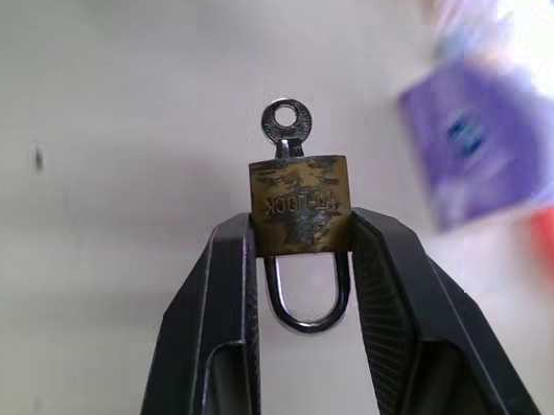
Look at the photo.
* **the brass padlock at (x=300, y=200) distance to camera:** 96mm.
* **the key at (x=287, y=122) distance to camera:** 110mm.
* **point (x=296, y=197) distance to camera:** 96mm.
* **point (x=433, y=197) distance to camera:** 300mm.
